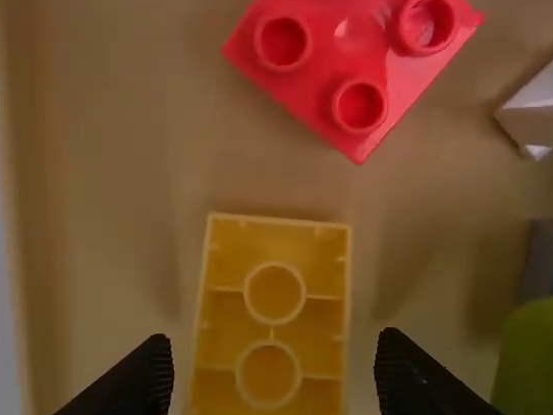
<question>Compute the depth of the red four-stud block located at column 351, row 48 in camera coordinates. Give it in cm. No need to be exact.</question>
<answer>7 centimetres</answer>
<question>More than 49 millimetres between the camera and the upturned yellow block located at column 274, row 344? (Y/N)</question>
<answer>Y</answer>
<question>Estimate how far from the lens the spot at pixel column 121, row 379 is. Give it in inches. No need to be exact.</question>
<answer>3 inches</answer>
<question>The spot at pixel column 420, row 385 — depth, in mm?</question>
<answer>68 millimetres</answer>
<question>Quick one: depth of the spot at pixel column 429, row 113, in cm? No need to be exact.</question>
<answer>9 centimetres</answer>
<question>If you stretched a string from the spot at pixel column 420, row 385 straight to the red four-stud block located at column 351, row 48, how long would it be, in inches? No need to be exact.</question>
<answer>2 inches</answer>
